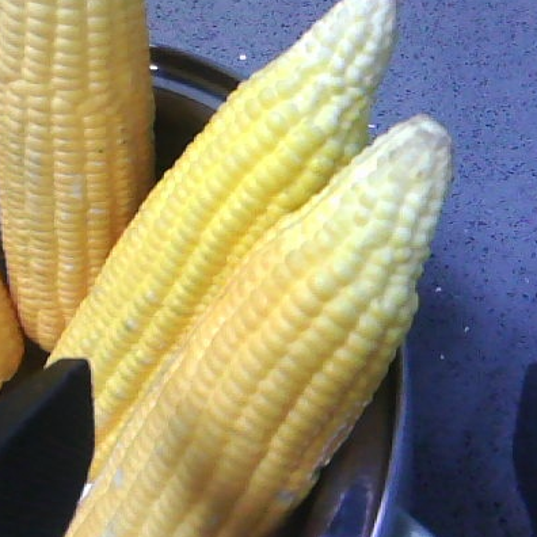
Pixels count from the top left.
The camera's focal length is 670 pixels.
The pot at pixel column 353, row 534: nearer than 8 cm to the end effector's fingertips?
yes
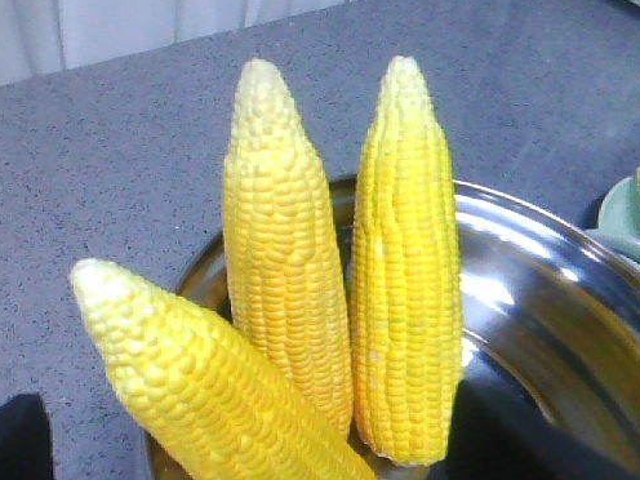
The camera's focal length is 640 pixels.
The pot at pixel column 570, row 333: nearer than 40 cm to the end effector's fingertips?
yes
